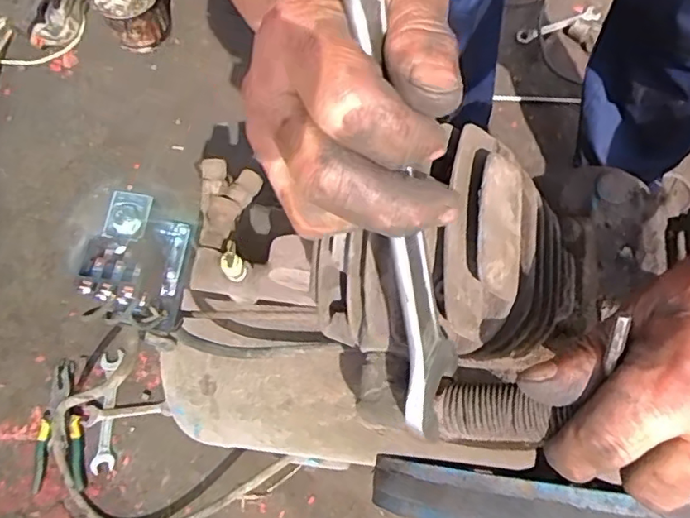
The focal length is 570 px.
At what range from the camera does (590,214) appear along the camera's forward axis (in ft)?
1.232

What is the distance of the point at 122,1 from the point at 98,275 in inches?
34.17

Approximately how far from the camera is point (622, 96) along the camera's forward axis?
833mm

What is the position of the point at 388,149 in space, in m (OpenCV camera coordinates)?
(0.014, -0.034, 0.178)

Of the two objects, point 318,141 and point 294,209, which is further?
point 294,209

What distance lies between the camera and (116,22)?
1.093m

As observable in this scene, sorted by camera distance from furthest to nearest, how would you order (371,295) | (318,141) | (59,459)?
1. (59,459)
2. (371,295)
3. (318,141)

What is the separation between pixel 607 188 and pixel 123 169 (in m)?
0.950

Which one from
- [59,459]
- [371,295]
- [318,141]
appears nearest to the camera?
[318,141]

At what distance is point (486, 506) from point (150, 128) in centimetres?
101.7

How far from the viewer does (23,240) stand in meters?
1.030

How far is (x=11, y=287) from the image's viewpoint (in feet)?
3.326

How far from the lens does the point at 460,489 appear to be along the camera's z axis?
0.309 m

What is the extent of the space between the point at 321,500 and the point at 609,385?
0.820 meters

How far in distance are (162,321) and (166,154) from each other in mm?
719

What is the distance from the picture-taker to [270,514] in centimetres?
92.7

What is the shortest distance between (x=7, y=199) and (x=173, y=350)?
2.245 feet

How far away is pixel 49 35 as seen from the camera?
1176mm

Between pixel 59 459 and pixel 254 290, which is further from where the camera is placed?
pixel 59 459

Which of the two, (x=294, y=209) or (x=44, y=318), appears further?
(x=44, y=318)

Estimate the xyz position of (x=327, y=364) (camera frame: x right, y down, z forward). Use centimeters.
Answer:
(-1.8, 10.7, 57.9)

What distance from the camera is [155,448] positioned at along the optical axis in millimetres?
967

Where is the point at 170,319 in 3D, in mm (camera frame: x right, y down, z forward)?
(-141, 49, 462)
